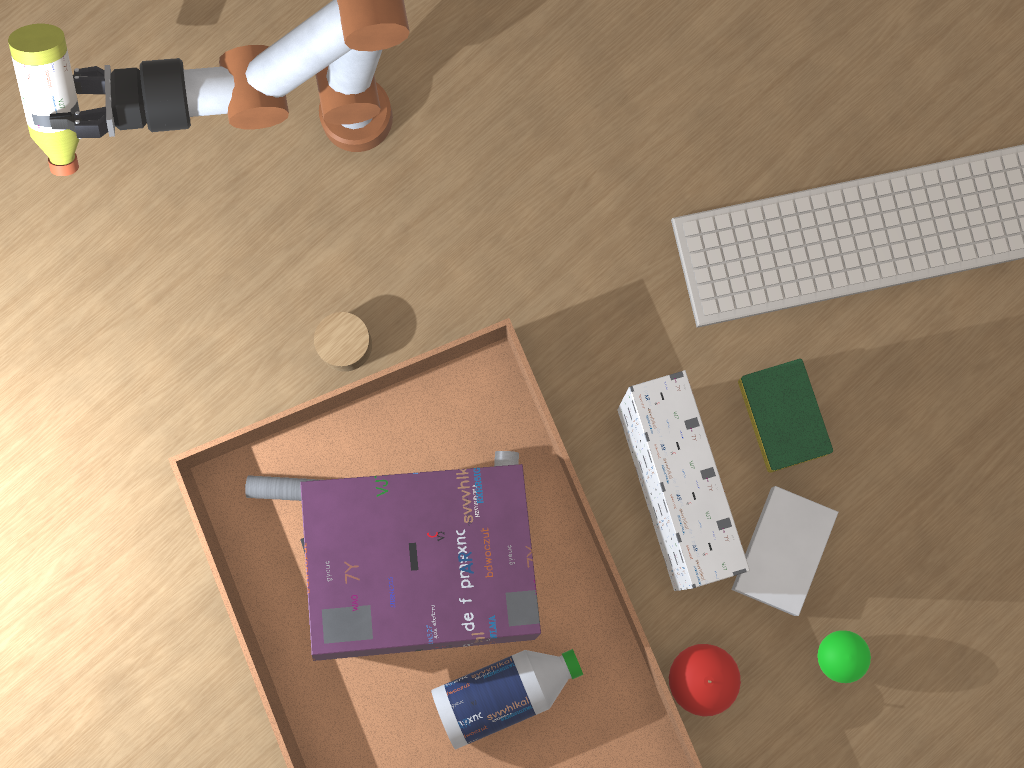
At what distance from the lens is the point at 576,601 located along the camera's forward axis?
5.304 ft

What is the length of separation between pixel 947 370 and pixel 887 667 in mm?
343

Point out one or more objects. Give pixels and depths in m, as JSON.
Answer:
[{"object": "keyboard", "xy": [853, 236], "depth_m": 1.670}]

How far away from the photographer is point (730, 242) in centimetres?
166.6

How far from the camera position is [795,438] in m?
1.618

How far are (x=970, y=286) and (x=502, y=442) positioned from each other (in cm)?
56.9

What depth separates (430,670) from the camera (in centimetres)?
160.5

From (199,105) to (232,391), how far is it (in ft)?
1.092

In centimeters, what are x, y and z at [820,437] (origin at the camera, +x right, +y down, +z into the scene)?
(34.4, 6.0, 161.9)

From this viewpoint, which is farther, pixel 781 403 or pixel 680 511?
pixel 781 403

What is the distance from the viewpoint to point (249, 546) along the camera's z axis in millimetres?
1627

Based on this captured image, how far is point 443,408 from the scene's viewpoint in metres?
1.651

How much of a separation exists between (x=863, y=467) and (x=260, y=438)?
2.240 ft

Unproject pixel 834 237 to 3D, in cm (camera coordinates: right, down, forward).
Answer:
(37.0, -16.8, 166.7)

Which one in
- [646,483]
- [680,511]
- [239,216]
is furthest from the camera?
[239,216]

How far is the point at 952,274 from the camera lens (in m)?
1.677

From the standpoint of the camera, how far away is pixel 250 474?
1.639 metres

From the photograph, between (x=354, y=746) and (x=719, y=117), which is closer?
(x=354, y=746)
